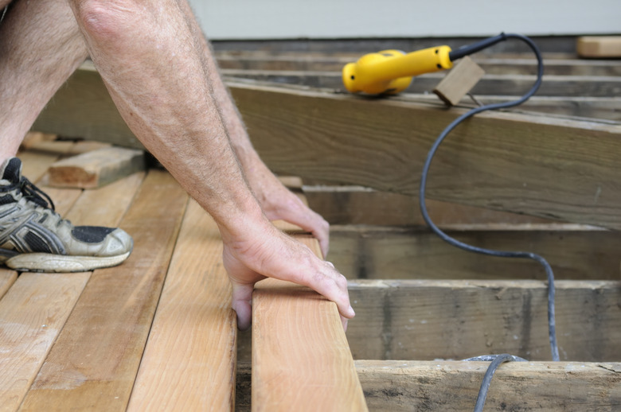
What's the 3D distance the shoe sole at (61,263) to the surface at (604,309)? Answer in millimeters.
865 millimeters
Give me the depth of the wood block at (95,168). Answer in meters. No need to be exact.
1.84 meters
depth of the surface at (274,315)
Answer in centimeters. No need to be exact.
124 centimeters
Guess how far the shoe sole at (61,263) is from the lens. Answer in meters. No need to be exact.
1.43 meters
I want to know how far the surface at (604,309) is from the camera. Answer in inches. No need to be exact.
61 inches
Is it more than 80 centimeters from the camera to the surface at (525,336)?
yep
